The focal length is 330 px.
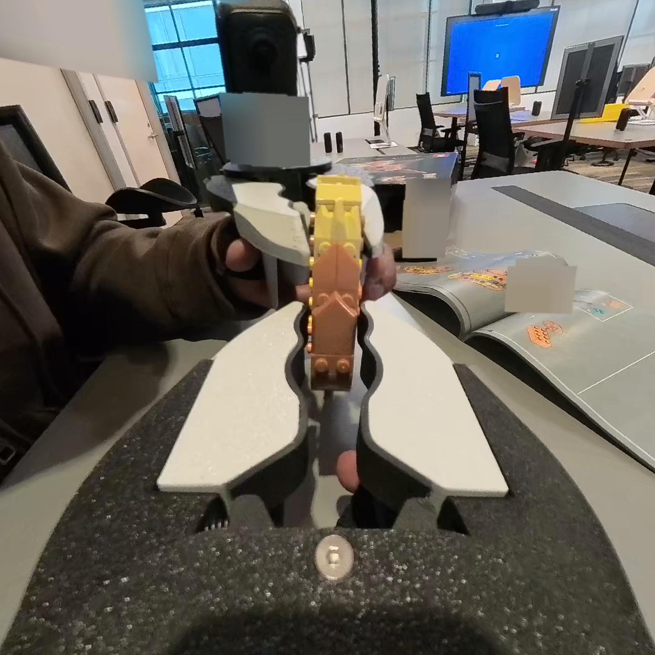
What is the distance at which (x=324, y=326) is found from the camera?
0.116 meters

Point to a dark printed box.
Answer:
[405, 171]

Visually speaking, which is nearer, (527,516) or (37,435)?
(527,516)

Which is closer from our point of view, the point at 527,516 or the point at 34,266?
the point at 527,516

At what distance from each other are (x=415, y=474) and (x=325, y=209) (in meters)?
0.086

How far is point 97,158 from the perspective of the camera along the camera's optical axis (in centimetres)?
271.1

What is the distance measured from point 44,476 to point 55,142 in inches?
118.22

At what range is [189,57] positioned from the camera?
4.665m

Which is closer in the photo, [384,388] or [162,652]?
[162,652]

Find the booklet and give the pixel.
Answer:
(601, 371)

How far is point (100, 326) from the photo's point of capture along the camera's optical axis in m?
0.316

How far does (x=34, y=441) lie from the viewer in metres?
0.244

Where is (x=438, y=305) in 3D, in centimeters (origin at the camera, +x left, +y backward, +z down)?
(-11.2, -32.8, -2.3)

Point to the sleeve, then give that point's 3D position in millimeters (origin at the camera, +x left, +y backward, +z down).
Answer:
(90, 256), at (213, -304, -65)

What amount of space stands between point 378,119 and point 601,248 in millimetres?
2144

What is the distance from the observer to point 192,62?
184.70 inches

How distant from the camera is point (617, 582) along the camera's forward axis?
0.166ft

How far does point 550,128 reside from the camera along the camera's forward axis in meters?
2.361

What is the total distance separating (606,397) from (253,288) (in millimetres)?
256

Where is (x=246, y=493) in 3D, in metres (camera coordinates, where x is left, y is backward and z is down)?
(0.016, -0.065, 0.032)

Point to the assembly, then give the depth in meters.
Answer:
[335, 303], 0.112 meters
